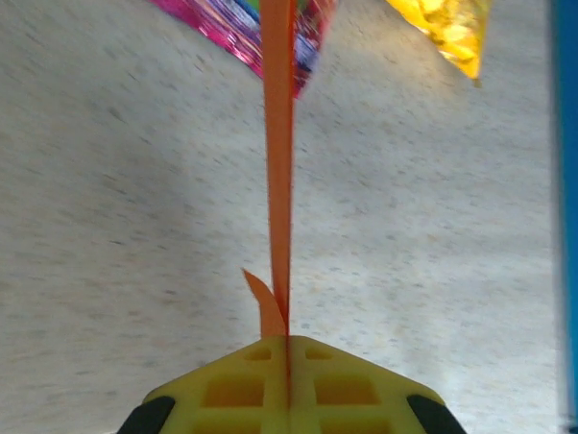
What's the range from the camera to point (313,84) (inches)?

Depth: 9.9 inches.

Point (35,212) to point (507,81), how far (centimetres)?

Around 38.5 centimetres.

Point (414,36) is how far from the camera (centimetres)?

Roughly 29.5 centimetres from the viewpoint.

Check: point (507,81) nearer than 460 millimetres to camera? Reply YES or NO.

YES

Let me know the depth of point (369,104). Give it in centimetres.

The depth is 27.1 centimetres.

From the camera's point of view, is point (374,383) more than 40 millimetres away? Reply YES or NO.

YES

